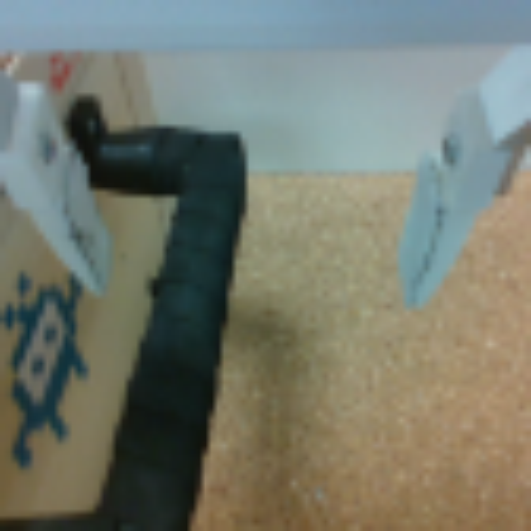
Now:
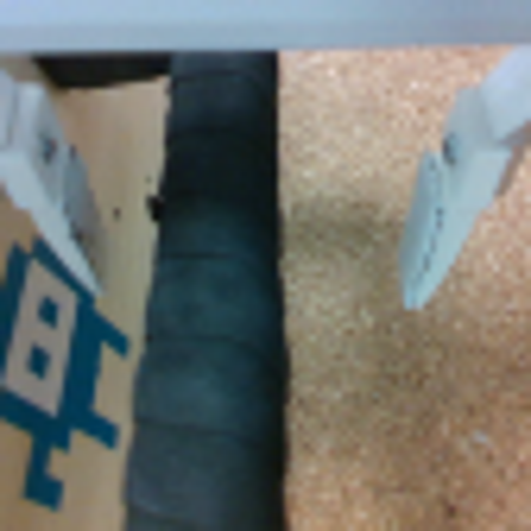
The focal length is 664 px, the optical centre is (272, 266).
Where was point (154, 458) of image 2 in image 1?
[140, 424]
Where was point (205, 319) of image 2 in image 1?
[181, 356]
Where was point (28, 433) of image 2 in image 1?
[23, 411]
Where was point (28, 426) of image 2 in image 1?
[24, 407]
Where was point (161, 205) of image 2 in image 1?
[162, 285]
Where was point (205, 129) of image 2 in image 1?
[199, 247]
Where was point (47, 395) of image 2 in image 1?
[38, 390]
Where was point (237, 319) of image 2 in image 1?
[199, 360]
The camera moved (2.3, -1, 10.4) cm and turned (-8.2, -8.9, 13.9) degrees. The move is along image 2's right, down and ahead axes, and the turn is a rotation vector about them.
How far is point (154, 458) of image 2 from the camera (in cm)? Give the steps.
Same point in image 1: (140, 424)
Lens distortion: small
Corrected for the turn = (140, 424) rotated by (8.2, 8.9, -13.9) degrees = (275, 339)
Disparity in x = 275 - 154 = 121 px
Pixels from centre = 275 - 272 = 3 px
Depth = (focal length · move right - pixels from centre · move ahead) / disparity = (664 · 2.3 - 3 · 10.4) / 121 = (1527.2 - 31.2) / 121 = 1496 / 121 = 12.4 cm
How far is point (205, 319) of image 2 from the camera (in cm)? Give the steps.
Same point in image 1: (181, 356)
Lens distortion: small
Corrected for the turn = (181, 356) rotated by (8.2, 8.9, -13.9) degrees = (297, 267)
Disparity in x = 297 - 205 = 92 px
Pixels from centre = 297 - 272 = 25 px
Depth = (focal length · move right - pixels from centre · move ahead) / disparity = (664 · 2.3 - 25 · 10.4) / 92 = (1527.2 - 260) / 92 = 1267.2 / 92 = 13.8 cm
